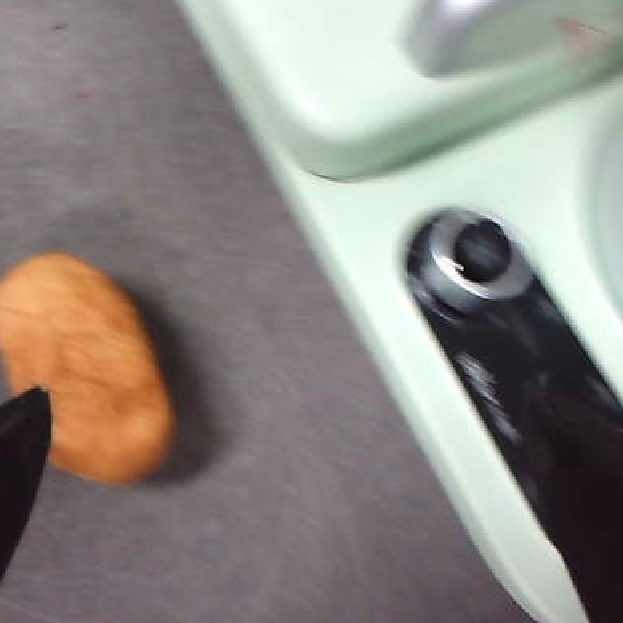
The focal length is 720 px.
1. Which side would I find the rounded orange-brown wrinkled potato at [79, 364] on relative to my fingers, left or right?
I'd say left.
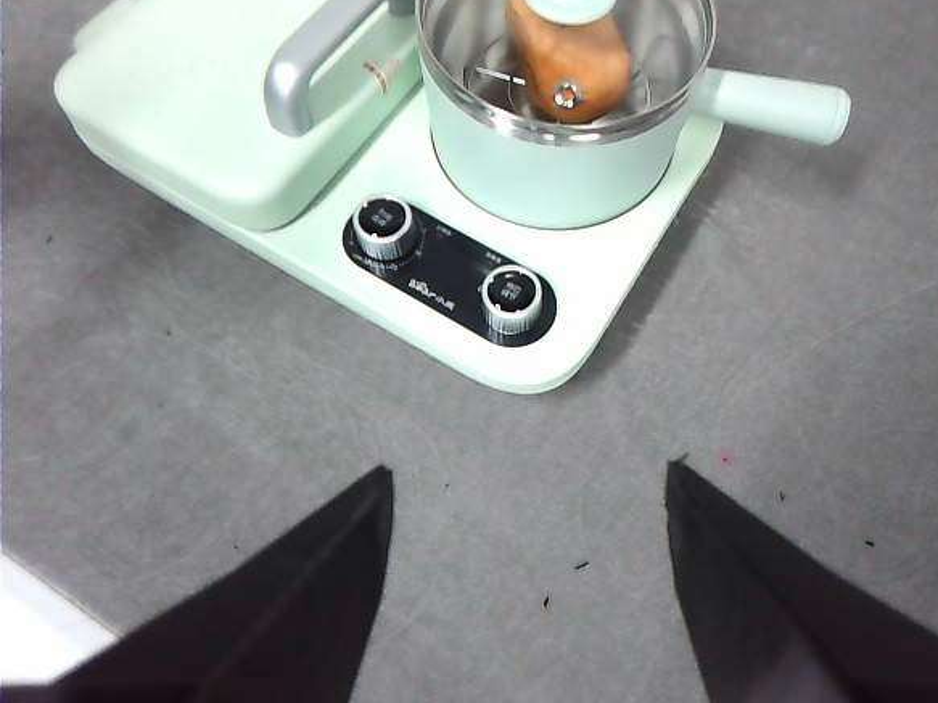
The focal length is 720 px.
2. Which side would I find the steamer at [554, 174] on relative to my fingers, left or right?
I'd say right.
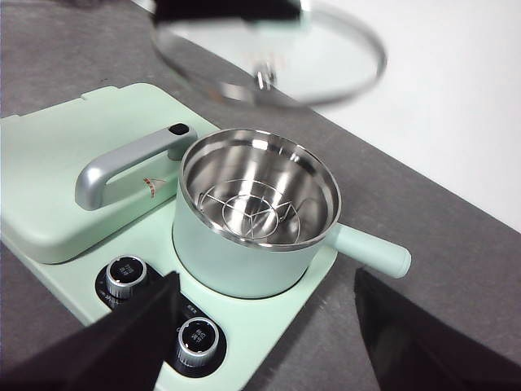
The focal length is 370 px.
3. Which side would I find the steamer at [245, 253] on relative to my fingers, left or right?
I'd say left.
